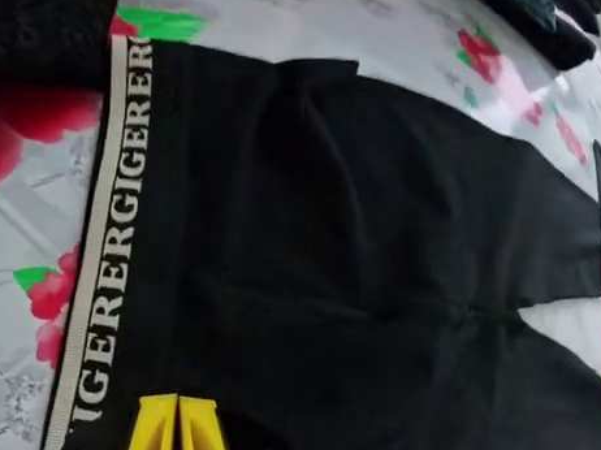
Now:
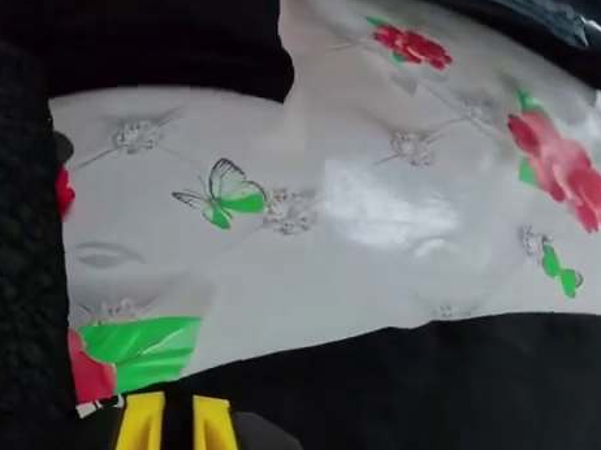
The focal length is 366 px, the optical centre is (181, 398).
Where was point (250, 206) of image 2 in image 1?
out of view
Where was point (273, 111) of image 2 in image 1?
out of view
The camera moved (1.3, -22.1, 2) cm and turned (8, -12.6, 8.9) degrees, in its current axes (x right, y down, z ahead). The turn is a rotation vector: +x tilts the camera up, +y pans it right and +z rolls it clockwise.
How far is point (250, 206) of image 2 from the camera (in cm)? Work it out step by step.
Same point in image 1: out of view, so can't triangulate
Depth by eye ≈ 21.3 cm
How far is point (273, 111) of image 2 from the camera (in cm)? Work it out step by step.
Same point in image 1: out of view, so can't triangulate
Depth by eye ≈ 22.0 cm
